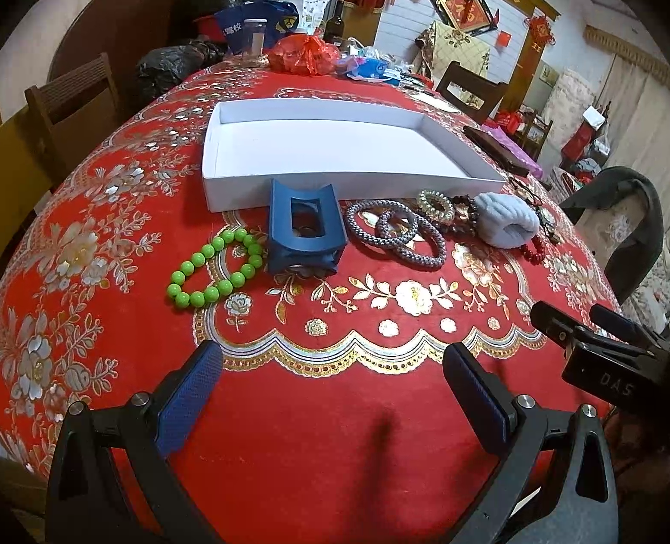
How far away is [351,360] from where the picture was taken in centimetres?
14.2

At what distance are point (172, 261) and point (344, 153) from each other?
8.61 inches

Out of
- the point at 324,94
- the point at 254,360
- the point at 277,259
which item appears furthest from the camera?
the point at 324,94

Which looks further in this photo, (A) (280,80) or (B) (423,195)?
(A) (280,80)

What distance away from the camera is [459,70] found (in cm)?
77.5

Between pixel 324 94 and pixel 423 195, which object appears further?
pixel 324 94

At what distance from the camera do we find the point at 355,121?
36.5 centimetres

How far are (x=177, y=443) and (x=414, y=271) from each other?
0.18 metres

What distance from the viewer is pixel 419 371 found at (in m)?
0.14

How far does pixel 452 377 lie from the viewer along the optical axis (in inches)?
4.01

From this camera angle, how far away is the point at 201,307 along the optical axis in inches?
5.69

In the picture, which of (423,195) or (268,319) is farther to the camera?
(423,195)

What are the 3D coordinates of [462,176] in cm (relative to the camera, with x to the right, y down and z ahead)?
(17.4, -13.1, 31.7)

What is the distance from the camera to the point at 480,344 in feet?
0.53

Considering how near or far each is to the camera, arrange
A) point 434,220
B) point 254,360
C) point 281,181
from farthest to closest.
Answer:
point 434,220
point 281,181
point 254,360

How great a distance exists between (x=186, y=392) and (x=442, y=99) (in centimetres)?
105.0

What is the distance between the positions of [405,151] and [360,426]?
1.077ft

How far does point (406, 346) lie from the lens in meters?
0.15

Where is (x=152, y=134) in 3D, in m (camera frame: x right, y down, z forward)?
(-0.260, -0.198, 0.276)

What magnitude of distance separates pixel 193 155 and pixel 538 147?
12.241ft

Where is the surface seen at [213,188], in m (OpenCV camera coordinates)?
(-0.090, -0.062, 0.175)

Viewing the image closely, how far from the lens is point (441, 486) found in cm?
10.1

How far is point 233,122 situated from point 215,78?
0.39 metres
